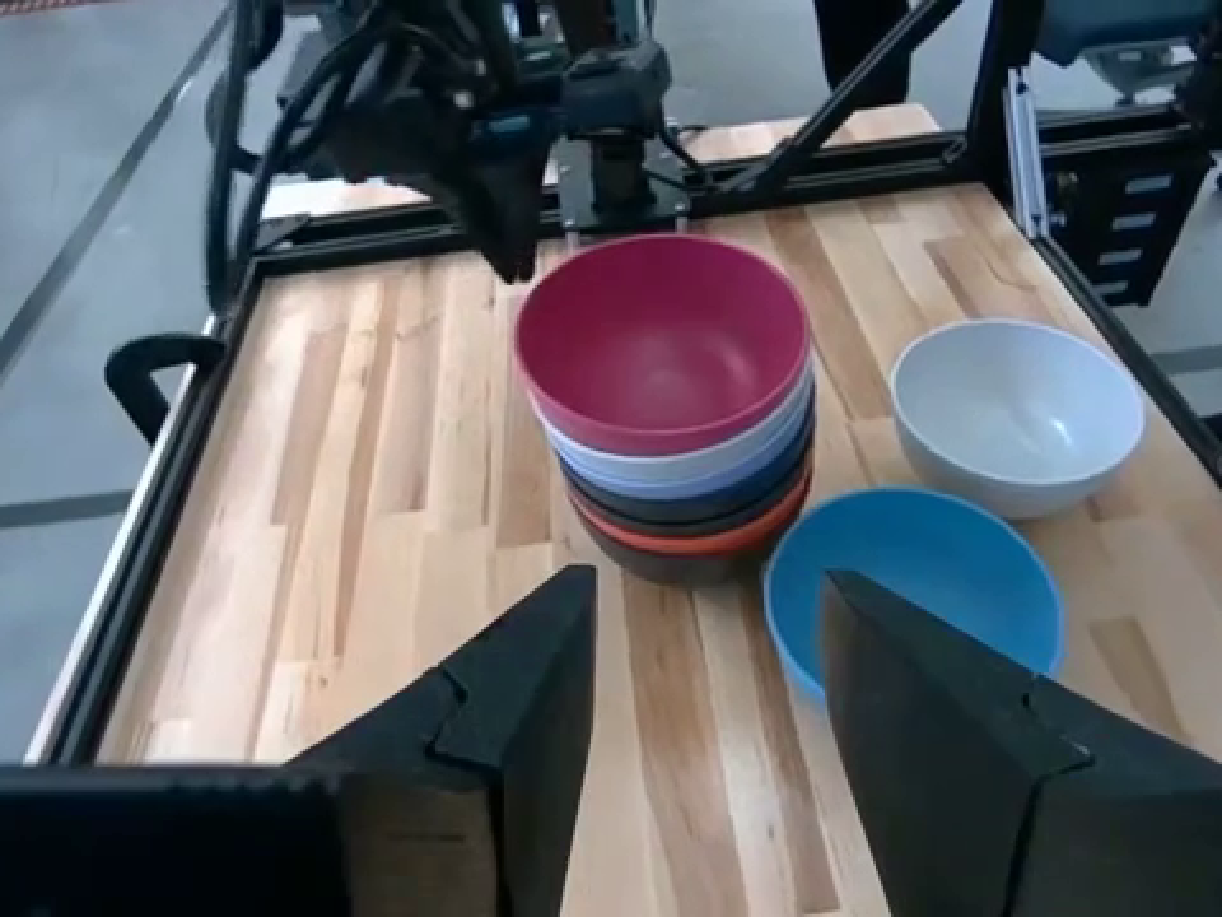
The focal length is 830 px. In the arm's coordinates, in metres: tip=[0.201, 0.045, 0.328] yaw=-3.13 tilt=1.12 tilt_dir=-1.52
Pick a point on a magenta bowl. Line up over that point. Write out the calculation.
Magenta bowl: pixel (668, 345)
Spot straight below the gripper: below the picture
Gap right in the picture ~ -0.018 m
Gap up in the picture ~ 0.317 m
Picture right, in the arm's axes = (cos(yaw), sin(yaw)) = (cos(-3.13), sin(-3.13)) = (-1.000, -0.012)
Picture up, in the arm's axes = (-sin(yaw), cos(yaw)) = (0.012, -1.000)
Move = gap right * picture right + gap up * picture up = -0.018 * (-1.000, -0.012) + 0.317 * (0.012, -1.000) = (0.022, -0.317) m
Target = tip + move = (0.201, 0.045) + (0.022, -0.317) = (0.223, -0.272) m
Length of the move = sqrt(0.022**2 + (-0.317)**2) = 0.318 m
Lined up before moving (within 0.02 m)? 0.318 >= 0.02, so no
